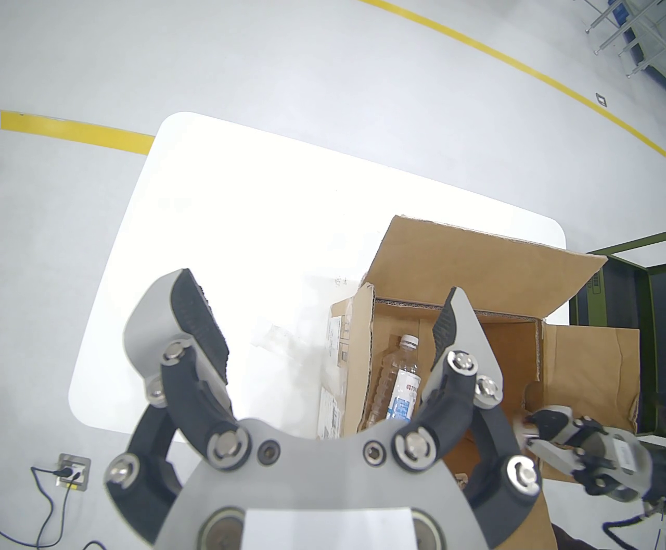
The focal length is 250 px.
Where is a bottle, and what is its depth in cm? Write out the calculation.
Location: (394, 400)
Endpoints: (379, 379), (417, 388)
Size in the image = sqrt((417 - 379)^2 + (388 - 379)^2) = 39 px
Real size ≈ 6.4 cm
Distance from the camera = focal length * real size / size in the image = 250 * 6.4 / 39 = 41.0 cm
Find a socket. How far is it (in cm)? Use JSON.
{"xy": [79, 464], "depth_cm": 80.0}
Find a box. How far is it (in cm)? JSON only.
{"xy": [514, 283], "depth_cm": 30.8}
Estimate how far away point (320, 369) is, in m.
0.449
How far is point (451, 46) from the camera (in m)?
1.604
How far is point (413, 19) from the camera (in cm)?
157.8
